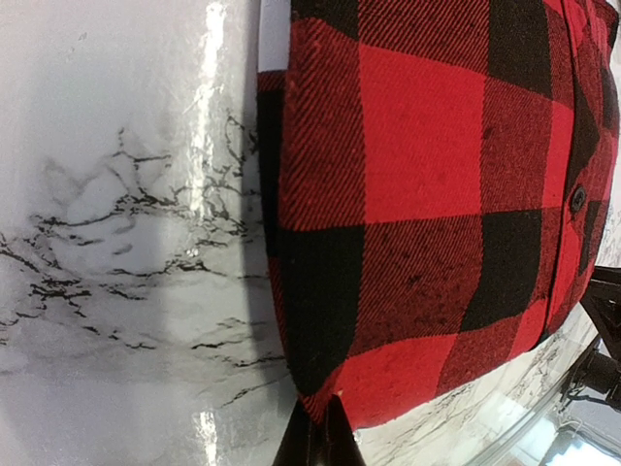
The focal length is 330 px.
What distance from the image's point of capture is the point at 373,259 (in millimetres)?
77

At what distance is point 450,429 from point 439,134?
0.18 metres

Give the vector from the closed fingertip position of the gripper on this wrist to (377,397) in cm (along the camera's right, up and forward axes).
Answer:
(2.0, 0.0, 0.7)

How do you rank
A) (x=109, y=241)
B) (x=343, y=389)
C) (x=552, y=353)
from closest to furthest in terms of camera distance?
(x=109, y=241)
(x=343, y=389)
(x=552, y=353)

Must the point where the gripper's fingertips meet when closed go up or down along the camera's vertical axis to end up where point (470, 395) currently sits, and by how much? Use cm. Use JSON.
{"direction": "down", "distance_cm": 3.9}

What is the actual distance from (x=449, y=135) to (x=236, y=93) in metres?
0.05

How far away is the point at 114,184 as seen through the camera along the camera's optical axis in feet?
0.20

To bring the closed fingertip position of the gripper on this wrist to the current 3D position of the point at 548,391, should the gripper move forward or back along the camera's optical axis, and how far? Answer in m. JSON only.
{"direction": "forward", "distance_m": 0.201}

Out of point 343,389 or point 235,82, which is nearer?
point 235,82

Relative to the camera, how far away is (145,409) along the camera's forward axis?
0.242 feet

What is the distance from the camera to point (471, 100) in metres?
0.08

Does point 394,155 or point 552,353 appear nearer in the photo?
point 394,155

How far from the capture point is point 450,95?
0.07 meters

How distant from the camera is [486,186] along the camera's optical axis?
87 mm

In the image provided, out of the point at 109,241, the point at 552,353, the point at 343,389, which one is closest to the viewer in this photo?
the point at 109,241

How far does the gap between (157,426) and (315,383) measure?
0.160 feet

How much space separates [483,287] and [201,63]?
10.3 cm

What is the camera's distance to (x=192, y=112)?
0.07 meters

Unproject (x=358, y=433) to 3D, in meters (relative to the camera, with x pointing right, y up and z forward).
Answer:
(0.017, -0.081, 0.119)

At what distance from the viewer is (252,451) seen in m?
0.10

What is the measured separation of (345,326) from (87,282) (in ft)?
0.21

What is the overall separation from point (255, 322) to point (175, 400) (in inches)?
1.30

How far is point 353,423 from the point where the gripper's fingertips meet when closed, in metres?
0.02

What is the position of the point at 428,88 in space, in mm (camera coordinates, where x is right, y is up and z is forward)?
(27, 36, 71)

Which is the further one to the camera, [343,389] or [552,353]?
[552,353]

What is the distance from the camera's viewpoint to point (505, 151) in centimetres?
8.7

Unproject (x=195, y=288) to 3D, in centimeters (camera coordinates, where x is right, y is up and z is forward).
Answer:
(-2.9, -1.2, 7.5)
